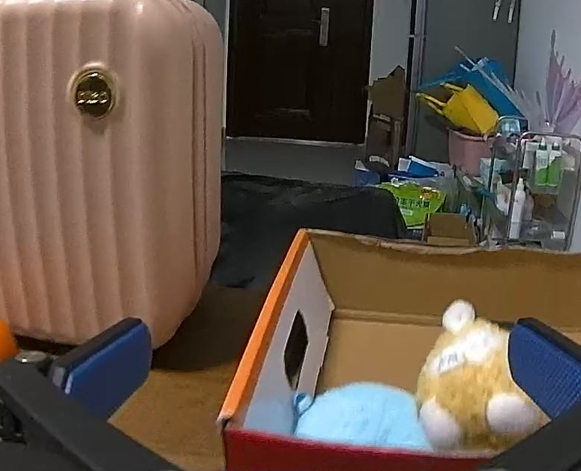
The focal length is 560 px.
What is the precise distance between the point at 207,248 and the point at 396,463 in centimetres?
22.9

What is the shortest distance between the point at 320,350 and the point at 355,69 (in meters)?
4.313

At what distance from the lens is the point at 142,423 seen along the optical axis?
0.304 m

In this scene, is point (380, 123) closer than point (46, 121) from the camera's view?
No

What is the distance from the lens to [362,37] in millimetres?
4309

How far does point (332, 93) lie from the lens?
14.772 ft

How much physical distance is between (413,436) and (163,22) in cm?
24.4

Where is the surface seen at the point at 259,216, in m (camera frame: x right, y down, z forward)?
(-0.063, -0.040, 1.158)

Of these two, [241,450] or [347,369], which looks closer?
[241,450]

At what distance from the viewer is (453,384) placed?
0.686ft

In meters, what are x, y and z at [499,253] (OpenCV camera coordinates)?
(0.153, 0.015, 0.393)

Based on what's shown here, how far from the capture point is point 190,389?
33.8 cm

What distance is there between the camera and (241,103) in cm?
459.9

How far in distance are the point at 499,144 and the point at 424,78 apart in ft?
2.784

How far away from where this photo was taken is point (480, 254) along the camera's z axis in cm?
39.6

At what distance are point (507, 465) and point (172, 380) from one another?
0.306 m

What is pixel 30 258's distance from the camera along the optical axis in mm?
328

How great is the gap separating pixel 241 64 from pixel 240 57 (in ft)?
0.186

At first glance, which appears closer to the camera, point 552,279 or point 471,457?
point 471,457

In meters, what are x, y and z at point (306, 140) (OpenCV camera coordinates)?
(0.135, -0.796, 4.662)

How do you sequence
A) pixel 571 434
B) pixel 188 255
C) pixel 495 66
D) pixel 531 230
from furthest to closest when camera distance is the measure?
pixel 495 66 → pixel 531 230 → pixel 188 255 → pixel 571 434

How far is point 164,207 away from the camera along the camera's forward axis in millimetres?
319

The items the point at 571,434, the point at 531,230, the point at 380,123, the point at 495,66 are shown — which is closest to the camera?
the point at 571,434
